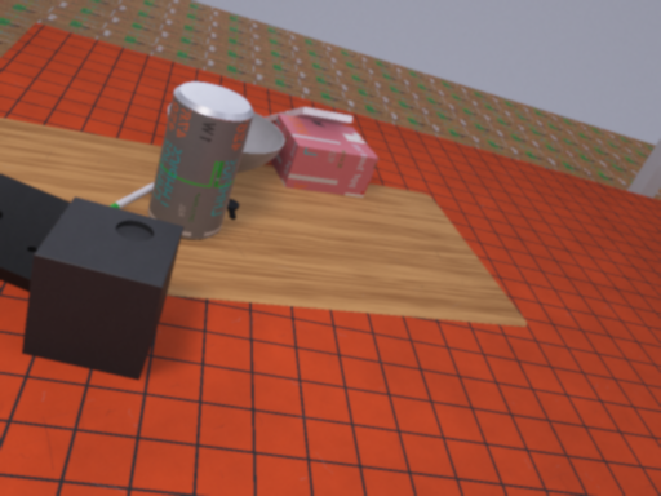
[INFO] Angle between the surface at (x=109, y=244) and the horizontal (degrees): 0°
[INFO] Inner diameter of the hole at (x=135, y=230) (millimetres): 24mm
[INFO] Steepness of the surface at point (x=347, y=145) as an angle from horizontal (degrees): 0°
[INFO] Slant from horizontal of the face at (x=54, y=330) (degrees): 90°
